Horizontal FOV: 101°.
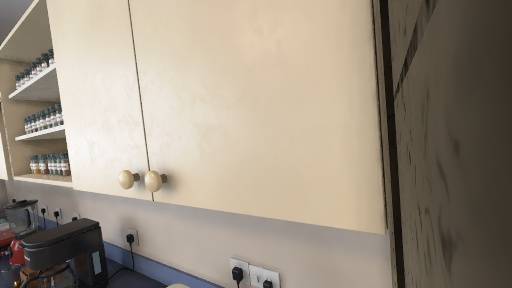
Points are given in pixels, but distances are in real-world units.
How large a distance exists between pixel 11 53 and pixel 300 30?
57.93 inches

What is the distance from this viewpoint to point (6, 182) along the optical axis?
2585 millimetres

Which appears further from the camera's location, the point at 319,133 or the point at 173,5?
the point at 173,5

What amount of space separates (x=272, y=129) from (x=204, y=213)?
677mm

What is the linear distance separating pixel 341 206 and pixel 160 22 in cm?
39.9

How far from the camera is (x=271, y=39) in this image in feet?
0.861

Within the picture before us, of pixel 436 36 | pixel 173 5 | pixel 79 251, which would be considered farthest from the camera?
pixel 79 251

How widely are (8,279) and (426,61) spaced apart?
72.06 inches

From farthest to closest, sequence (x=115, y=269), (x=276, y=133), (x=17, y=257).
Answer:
(x=17, y=257) > (x=115, y=269) > (x=276, y=133)

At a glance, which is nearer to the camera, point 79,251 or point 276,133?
point 276,133

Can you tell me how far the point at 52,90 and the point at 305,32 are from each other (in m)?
1.262

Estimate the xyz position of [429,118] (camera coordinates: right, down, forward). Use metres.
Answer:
(0.075, -0.011, 0.093)

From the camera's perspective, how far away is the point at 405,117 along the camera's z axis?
213mm

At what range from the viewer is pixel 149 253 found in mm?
1078

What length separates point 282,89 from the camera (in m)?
0.261

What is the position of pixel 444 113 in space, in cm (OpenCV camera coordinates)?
(6.0, -1.0, 6.8)

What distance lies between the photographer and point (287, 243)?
0.662m

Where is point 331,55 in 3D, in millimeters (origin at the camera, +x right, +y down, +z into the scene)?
(81, -95, 229)

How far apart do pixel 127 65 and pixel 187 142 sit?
0.221 meters

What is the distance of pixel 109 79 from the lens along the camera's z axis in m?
0.469

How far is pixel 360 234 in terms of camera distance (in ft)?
1.801

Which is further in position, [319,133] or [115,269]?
[115,269]

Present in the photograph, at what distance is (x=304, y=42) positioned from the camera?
24.2 cm
